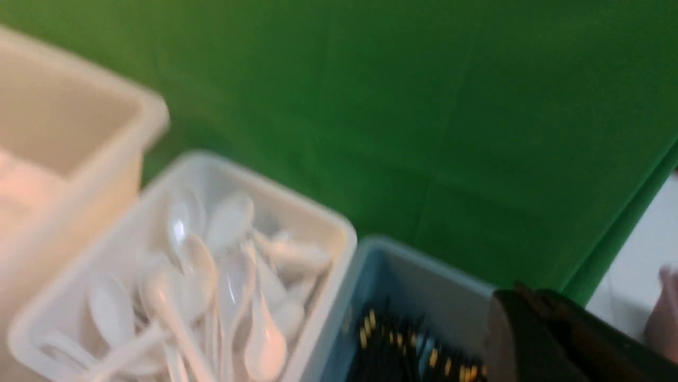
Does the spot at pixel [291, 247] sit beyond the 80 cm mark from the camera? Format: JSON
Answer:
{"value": false}
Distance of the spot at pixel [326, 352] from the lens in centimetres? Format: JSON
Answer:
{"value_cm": 46.9}
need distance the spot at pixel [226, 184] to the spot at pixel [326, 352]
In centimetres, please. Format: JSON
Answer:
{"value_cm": 24.4}
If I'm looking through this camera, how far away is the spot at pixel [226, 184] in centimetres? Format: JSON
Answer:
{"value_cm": 59.2}
